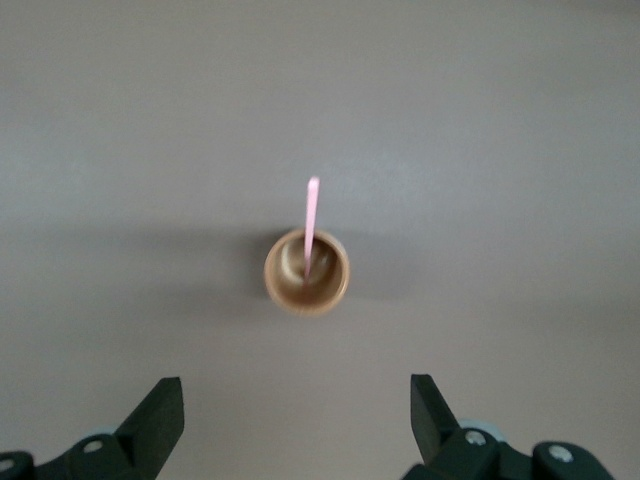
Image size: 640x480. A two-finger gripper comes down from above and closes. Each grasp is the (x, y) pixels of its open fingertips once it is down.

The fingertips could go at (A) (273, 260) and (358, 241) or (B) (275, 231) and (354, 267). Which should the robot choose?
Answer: B

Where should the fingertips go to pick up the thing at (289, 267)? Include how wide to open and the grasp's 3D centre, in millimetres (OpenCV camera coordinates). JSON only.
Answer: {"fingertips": [[278, 229], [353, 272]], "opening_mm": 90, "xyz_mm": [-6, 10, 401]}

